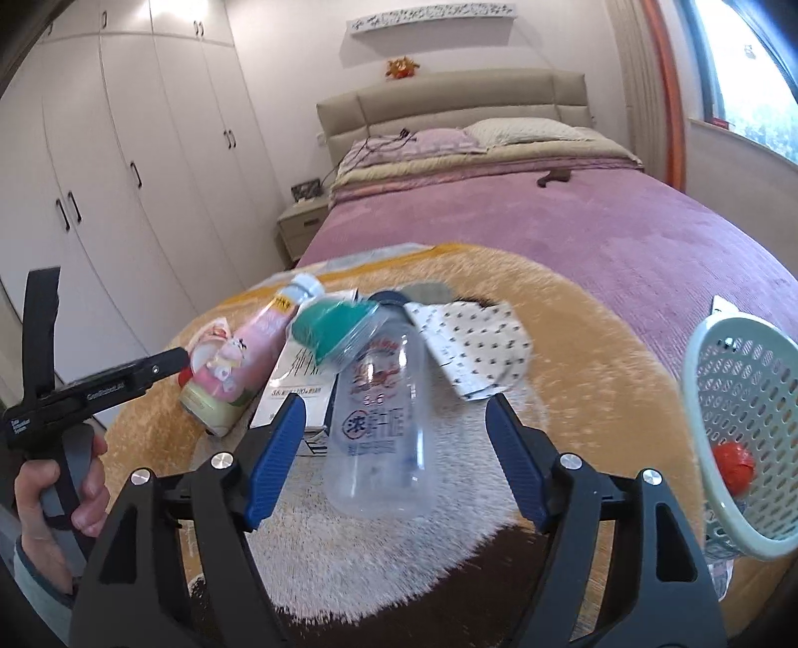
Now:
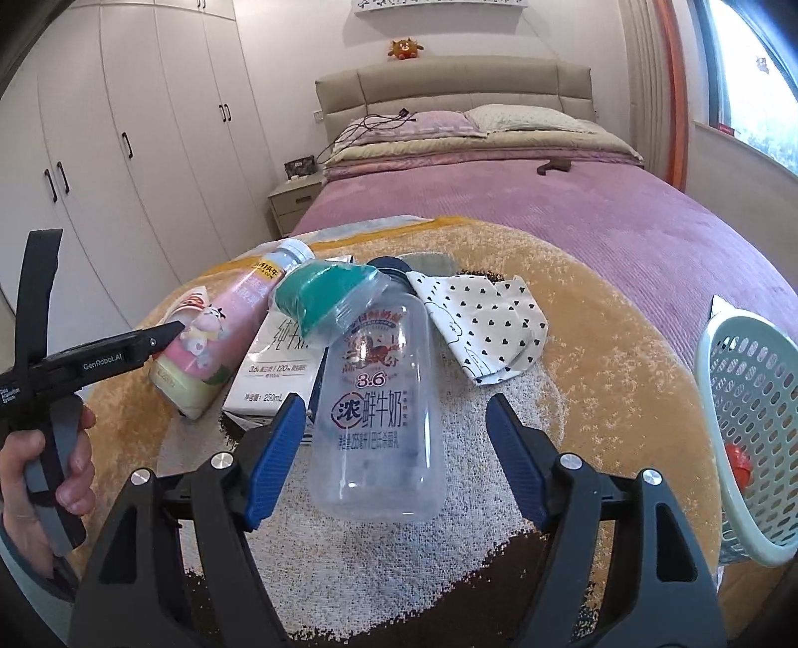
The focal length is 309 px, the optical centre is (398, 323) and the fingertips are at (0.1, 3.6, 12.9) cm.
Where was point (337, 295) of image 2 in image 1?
[345, 329]
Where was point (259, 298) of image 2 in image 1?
[275, 329]
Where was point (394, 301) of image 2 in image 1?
[394, 331]
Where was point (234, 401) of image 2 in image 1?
[260, 421]
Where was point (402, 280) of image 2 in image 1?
[401, 312]
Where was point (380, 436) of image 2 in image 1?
[381, 444]
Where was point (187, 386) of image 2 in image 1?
[215, 408]
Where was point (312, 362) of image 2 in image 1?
[325, 386]
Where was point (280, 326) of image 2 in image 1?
[296, 355]
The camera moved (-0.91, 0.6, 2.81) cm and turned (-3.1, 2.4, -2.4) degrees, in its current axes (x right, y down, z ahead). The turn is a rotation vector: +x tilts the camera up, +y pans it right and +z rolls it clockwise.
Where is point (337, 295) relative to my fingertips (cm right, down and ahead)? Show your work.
Same point in image 1: (345, 329)
Lens distortion: small
Without the rotation = (345, 329) rotated by (3.1, -2.4, 2.4) degrees = (332, 310)
Parallax in y = 310 − 295 = 15 px
Pixels from centre = 310 − 323 = -13 px
Depth = (focal length × move down − pixels from centre × move ahead) ÷ parallax = (309 × 0.6 − (-13) × 2.81) ÷ 15 = (185.4 − (-36.53)) ÷ 15 = 221.93 ÷ 15 = 14.8 cm
Right of the camera = (x − centre x) × depth ÷ focal length = (337 − 398) × 14.8 ÷ 309 = -2.9 cm
Down from the camera = (y − centre y) × depth ÷ focal length = (295 − 323) × 14.8 ÷ 309 = -1.3 cm
From the fingertips = (right, down, depth) − fingertips = (-2.9, -1.3, 14.8) − (0.1, 3.6, 12.9) = (-3.0, -4.9, 1.9) cm
Would closing now pinch that exact spot? no
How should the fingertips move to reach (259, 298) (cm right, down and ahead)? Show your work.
Same point in image 1: (275, 329)
Lens distortion: small
Without the rotation = (275, 329) rotated by (3.1, -2.4, 2.4) degrees = (260, 307)
Parallax in y = 307 − 298 = 9 px, too small to triangulate
Estimated depth ≈ 21.1 cm
Right of the camera ≈ -10.3 cm
Down from the camera ≈ -1.9 cm
From the fingertips = (right, down, depth) − fingertips = (-10.3, -1.9, 21.1) − (0.1, 3.6, 12.9) = (-10.4, -5.5, 8.2) cm
Would closing now pinch that exact spot? no
